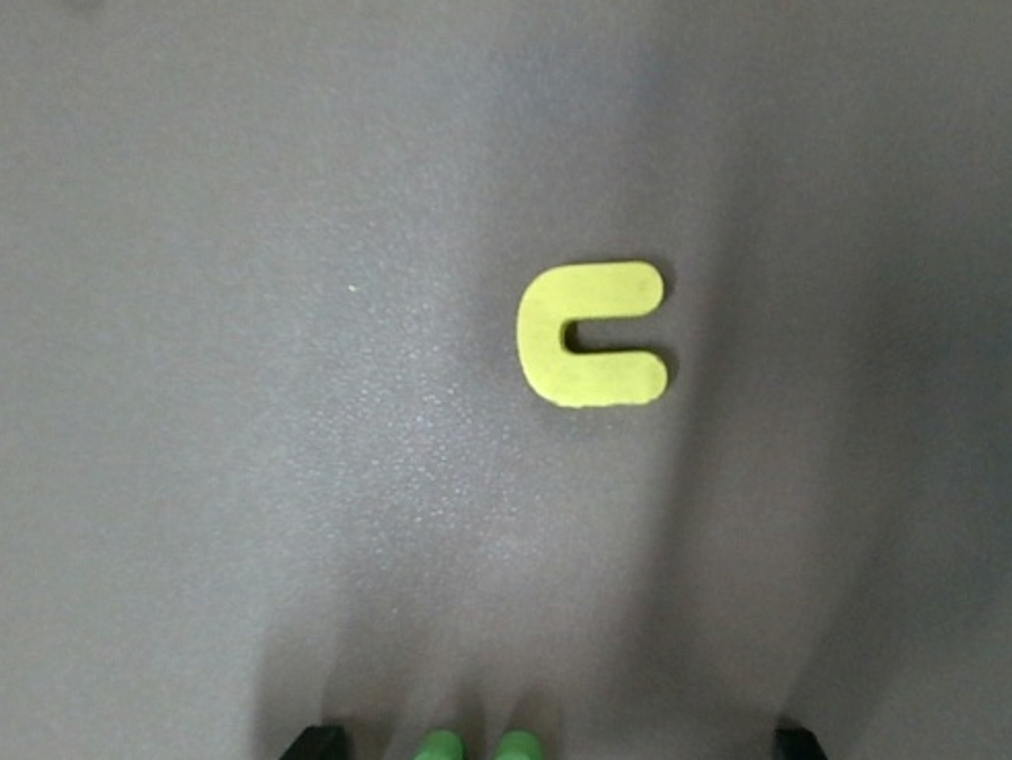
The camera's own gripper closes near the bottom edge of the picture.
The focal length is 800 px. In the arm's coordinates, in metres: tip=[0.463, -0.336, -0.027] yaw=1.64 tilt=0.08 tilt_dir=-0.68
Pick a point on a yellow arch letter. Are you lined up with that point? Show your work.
Yellow arch letter: pixel (612, 290)
Spot straight below the gripper: (557, 749)
Offset right in the image: about 0.014 m
Offset up in the image: about 0.091 m
Image right, in the arm's axes = (cos(yaw), sin(yaw)) = (cos(1.64), sin(1.64)) = (-0.069, 0.998)
Image up, in the arm's axes = (-sin(yaw), cos(yaw)) = (-0.998, -0.069)
Move = offset right * image right + offset up * image up = 0.014 * (-0.069, 0.998) + 0.091 * (-0.998, -0.069) = (-0.092, 0.008) m
New position = tip + move = (0.463, -0.336) + (-0.092, 0.008) = (0.371, -0.328) m
Distance to move = sqrt((-0.092)^2 + 0.008^2) = 0.092 m
Lined up (within 0.02 m)? 0.092 >= 0.02, so no
